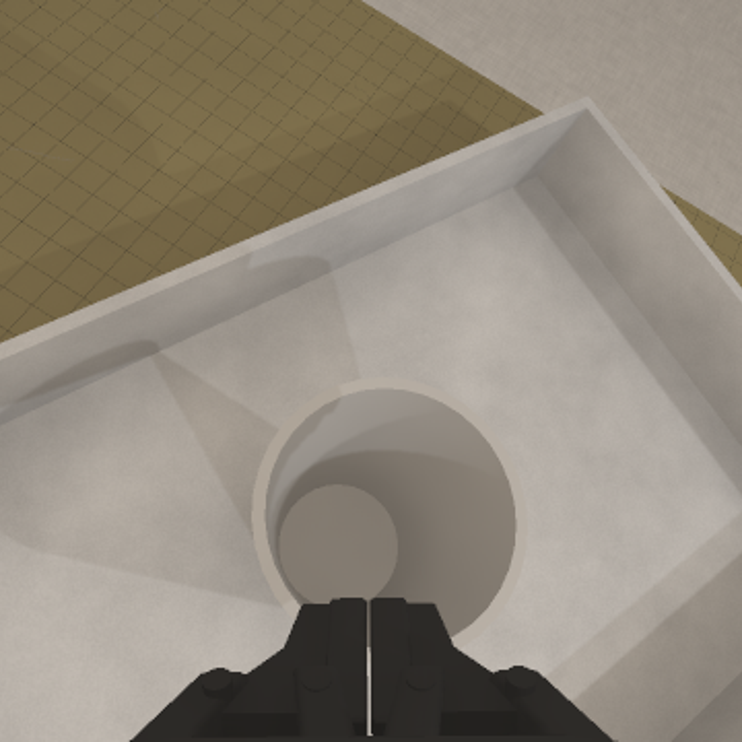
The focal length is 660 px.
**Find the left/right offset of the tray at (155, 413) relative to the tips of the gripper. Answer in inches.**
Left by 2.9 inches.

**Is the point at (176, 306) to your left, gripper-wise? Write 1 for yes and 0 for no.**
1

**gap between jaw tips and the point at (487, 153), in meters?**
0.188 meters.

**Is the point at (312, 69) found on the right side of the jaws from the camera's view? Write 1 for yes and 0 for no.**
0

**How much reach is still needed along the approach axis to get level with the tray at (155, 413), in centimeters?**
11.4 centimeters.

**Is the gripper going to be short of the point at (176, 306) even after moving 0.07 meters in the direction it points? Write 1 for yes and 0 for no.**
1

